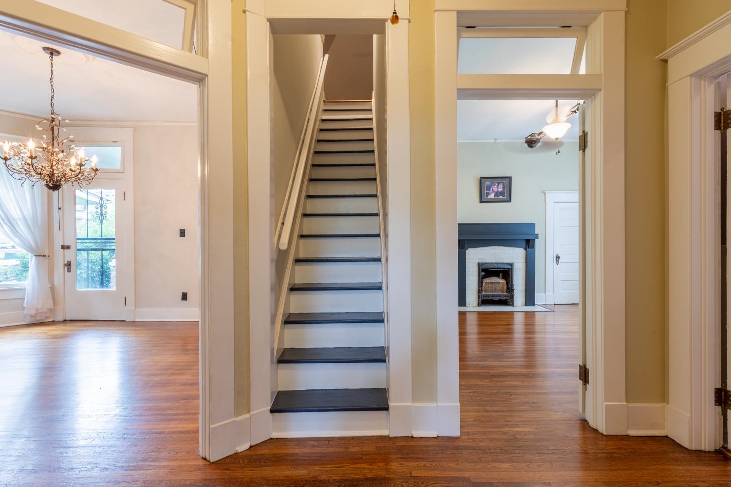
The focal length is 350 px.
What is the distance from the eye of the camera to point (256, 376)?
73.9 inches

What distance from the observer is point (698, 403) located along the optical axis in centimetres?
183

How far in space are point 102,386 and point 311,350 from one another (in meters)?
1.75

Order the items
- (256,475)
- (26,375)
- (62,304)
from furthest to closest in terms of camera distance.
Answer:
(62,304) → (26,375) → (256,475)

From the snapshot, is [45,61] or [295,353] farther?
[45,61]

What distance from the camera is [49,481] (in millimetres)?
1620

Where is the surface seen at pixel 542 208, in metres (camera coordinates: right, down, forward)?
(3.06, -0.60, 6.13)

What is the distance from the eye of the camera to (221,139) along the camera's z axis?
1755 millimetres

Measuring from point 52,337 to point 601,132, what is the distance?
559 cm

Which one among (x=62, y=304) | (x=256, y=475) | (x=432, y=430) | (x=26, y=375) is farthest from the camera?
(x=62, y=304)

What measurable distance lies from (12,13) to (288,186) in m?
1.72

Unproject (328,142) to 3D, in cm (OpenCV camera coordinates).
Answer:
(-43, -117, 411)

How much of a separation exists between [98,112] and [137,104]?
0.75 m

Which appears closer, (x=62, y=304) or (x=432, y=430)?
(x=432, y=430)

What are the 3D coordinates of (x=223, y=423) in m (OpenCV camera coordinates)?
(-0.71, 0.90, 1.78)

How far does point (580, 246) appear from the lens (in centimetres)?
215

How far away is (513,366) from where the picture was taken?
3.07 metres

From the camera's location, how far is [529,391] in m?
2.55

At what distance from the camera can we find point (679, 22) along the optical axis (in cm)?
188

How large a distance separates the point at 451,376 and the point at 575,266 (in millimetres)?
5424

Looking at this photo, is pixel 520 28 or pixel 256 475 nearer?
pixel 256 475

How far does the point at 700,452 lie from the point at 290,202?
2767mm

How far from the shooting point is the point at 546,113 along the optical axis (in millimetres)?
4837
